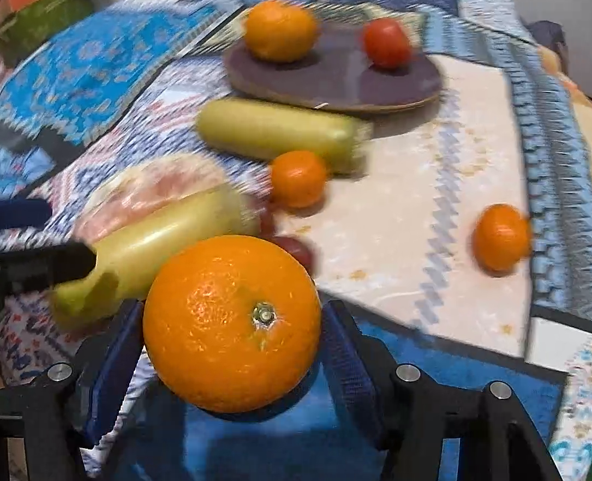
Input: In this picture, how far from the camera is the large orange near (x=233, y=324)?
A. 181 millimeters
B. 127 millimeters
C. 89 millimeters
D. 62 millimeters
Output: C
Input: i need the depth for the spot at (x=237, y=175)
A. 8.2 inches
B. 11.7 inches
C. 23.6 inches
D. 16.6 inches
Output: A
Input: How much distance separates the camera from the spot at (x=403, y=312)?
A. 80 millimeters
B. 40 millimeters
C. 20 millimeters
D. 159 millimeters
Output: D
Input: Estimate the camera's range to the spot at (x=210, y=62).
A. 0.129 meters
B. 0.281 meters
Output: B
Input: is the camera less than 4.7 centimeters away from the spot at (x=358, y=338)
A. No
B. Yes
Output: A
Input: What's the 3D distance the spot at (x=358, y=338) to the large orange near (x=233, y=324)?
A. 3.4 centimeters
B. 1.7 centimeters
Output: A
